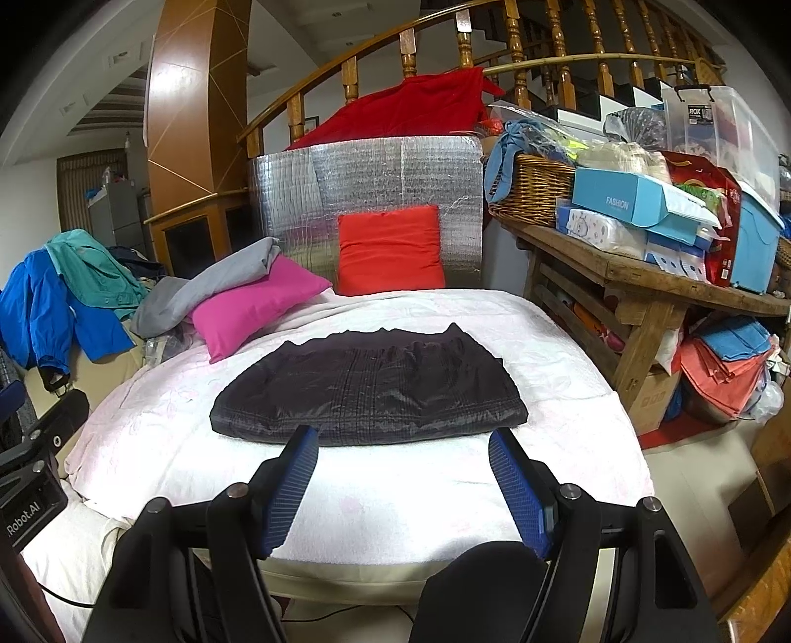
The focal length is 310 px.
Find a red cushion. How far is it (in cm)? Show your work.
Pixel: (388, 251)
Edges: (340, 254), (440, 246)
Size in pixels = sqrt((440 - 340)^2 + (254 - 246)^2) = 100 px
True size ≈ 38.7 cm
Depth = focal length * true size / size in pixels = 310 * 38.7 / 100 = 120.0 cm
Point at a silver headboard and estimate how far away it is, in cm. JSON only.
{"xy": [303, 188], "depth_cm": 110.8}
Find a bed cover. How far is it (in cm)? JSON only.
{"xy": [383, 516], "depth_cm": 36.1}
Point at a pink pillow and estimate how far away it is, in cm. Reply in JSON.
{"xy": [235, 313], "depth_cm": 70.8}
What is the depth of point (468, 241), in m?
1.19
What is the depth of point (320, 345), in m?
0.65
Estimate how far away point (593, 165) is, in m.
0.57
